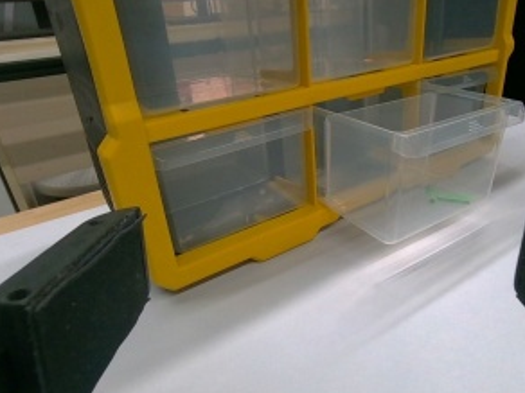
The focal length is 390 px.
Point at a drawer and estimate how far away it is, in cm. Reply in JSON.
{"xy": [409, 165], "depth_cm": 24.1}
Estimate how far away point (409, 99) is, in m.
0.321
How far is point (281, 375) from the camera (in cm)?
20.4
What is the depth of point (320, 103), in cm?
28.9
